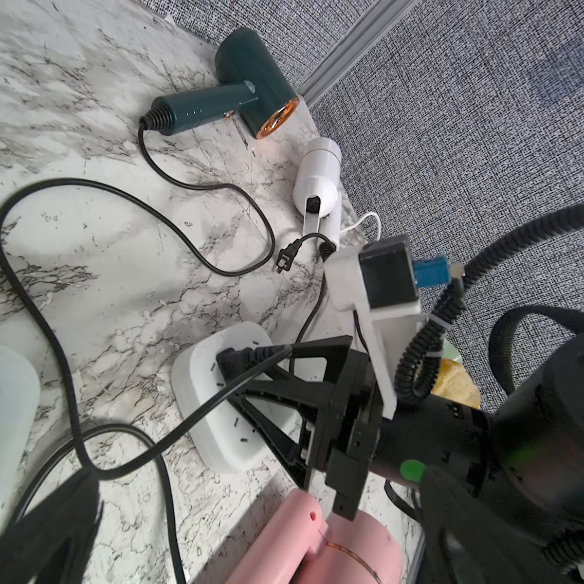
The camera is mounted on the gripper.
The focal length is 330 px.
claw tip to the copper-ringed teal blow dryer located at (254,90) distance ... 43.8 cm
